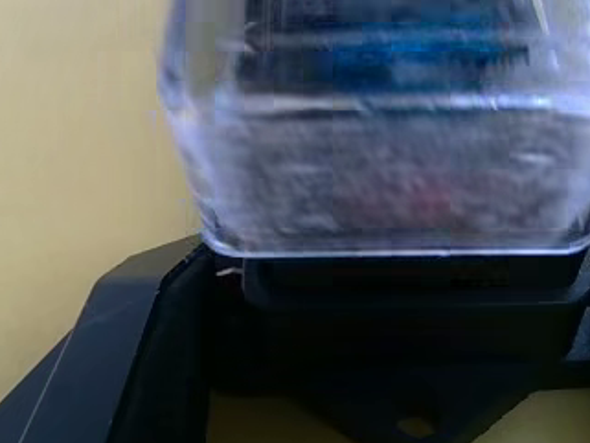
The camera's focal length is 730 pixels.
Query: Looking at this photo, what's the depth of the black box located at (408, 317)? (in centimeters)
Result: around 7.6 cm
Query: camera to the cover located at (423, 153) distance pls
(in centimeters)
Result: around 6.2 cm
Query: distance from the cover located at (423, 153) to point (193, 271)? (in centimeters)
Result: around 3.2 cm
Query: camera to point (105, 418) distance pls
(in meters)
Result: around 0.061 m
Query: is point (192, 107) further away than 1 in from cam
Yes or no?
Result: yes
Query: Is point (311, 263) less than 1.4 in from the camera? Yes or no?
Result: no
